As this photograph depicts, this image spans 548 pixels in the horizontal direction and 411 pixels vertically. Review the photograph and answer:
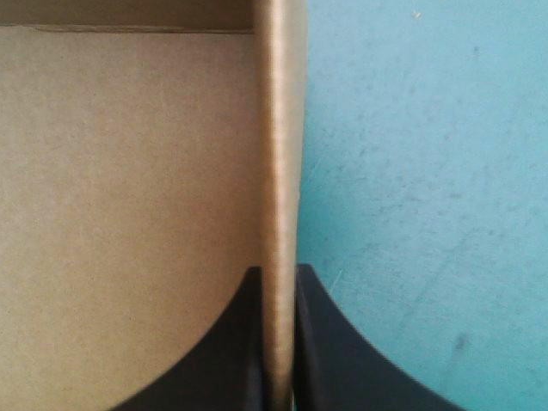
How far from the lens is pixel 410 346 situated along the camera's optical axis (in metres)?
0.227

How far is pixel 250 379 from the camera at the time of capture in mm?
71

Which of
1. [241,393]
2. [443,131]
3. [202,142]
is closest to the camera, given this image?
[241,393]

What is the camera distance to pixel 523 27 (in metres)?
0.200

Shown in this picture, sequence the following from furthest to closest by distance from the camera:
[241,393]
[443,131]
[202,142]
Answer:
[443,131]
[202,142]
[241,393]

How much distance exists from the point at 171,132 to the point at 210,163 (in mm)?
21

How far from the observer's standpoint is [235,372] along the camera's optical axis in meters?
0.072

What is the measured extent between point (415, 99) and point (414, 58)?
1.9 centimetres

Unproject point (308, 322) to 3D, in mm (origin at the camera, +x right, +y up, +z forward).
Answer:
(7, -24, 89)

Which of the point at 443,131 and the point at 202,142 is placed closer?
the point at 202,142

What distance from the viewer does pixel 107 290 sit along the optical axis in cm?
19.6

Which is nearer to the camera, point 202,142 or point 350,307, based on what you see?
point 202,142

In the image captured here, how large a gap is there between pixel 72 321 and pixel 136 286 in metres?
0.036

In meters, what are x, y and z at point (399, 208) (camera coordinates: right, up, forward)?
(0.064, -0.001, 0.216)

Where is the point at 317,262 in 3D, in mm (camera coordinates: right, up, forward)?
(22, -30, 222)

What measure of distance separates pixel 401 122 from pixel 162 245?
128 mm

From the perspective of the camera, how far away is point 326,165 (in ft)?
0.702

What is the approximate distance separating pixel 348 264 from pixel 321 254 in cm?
1.5

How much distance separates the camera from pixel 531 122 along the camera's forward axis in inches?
8.14

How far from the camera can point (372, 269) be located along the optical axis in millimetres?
221

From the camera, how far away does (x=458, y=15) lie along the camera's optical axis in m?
0.200

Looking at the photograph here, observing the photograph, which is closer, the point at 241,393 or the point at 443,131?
the point at 241,393

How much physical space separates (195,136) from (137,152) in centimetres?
2.7
